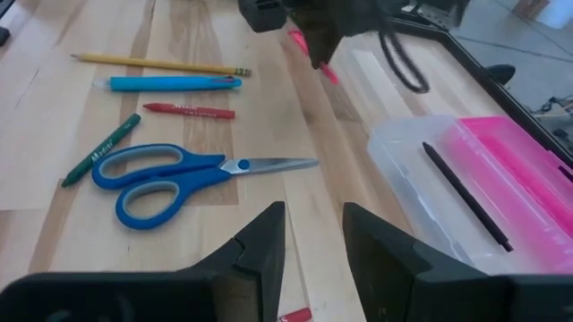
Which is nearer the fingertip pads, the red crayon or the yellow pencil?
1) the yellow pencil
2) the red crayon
2)

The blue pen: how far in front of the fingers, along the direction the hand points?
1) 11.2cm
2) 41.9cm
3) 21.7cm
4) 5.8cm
3)

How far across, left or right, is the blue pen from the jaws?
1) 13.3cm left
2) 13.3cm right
1)

